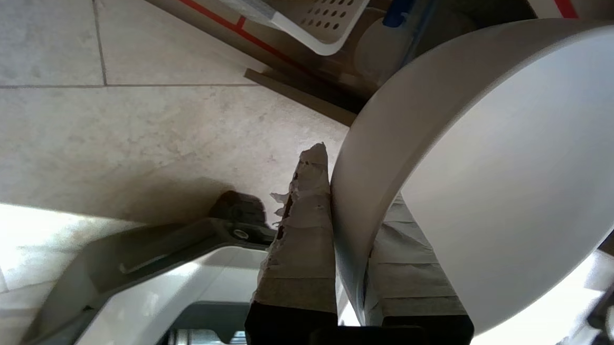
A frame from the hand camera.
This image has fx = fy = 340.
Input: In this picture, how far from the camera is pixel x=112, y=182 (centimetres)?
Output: 56.7 cm
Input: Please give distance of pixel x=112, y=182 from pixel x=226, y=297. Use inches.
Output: 11.0 in
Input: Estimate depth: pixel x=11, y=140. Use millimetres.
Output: 477 mm
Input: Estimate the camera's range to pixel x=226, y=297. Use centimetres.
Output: 47.1 cm
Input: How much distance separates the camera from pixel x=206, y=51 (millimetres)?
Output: 568 mm
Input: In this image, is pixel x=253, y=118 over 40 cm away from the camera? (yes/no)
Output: yes
